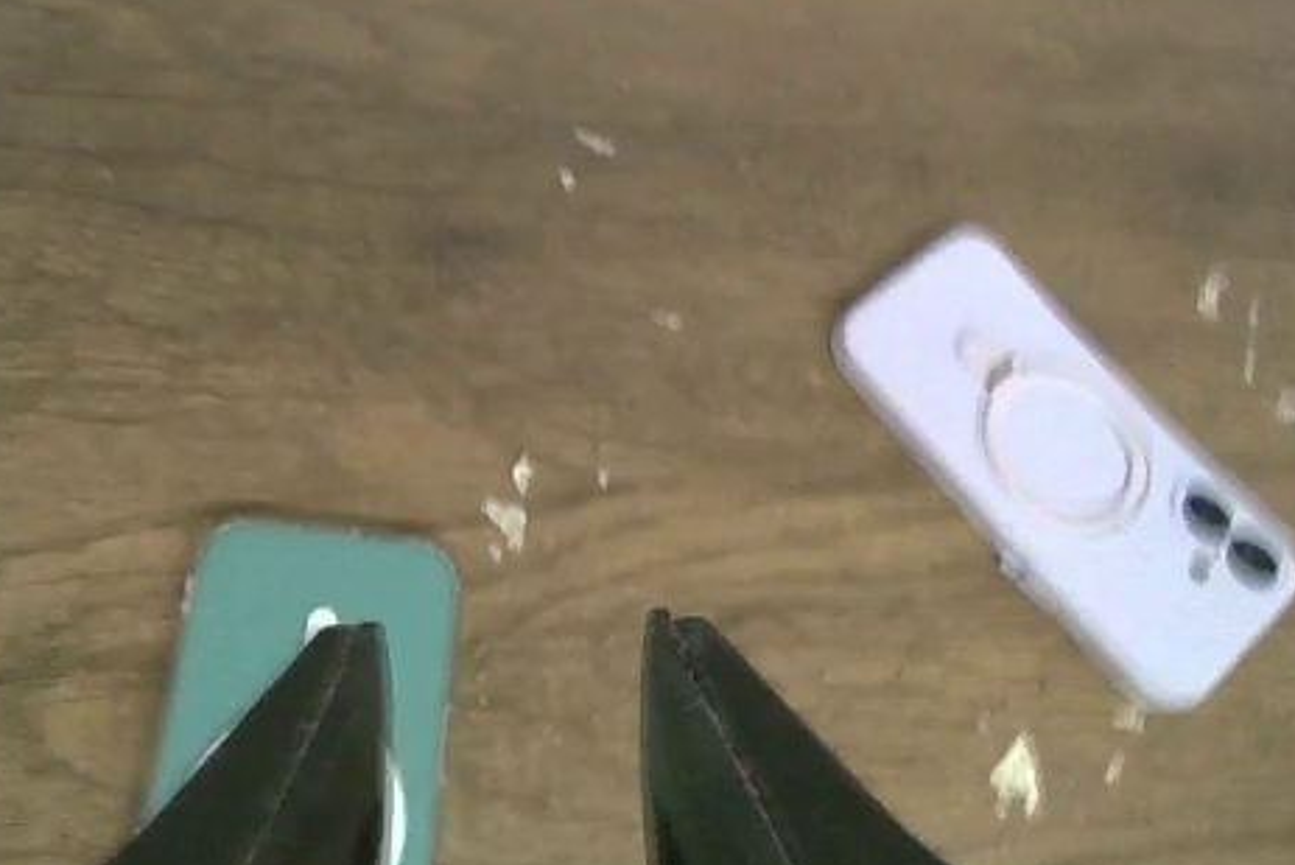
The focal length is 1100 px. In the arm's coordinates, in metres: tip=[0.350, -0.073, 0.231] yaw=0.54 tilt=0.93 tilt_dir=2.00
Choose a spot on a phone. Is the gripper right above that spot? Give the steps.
Phone: at (1109, 516)
Where the gripper would land: (398, 808)
Error right in the image ≈ 0.218 m
Error up in the image ≈ 0.082 m
Image right, in the arm's axes = (cos(yaw), sin(yaw)) = (cos(0.54), sin(0.54)) = (0.858, 0.514)
Image up, in the arm's axes = (-sin(yaw), cos(yaw)) = (-0.514, 0.858)
Move = error right × image right + error up × image up = 0.218 × (0.858, 0.514) + 0.082 × (-0.514, 0.858) = (0.145, 0.182) m
New position = tip + move = (0.350, -0.073) + (0.145, 0.182) = (0.495, 0.109) m
Length of the move = √(0.145² + 0.182²) = 0.233 m
Lined up (within 0.02 m)? 0.233 ≥ 0.02, so no
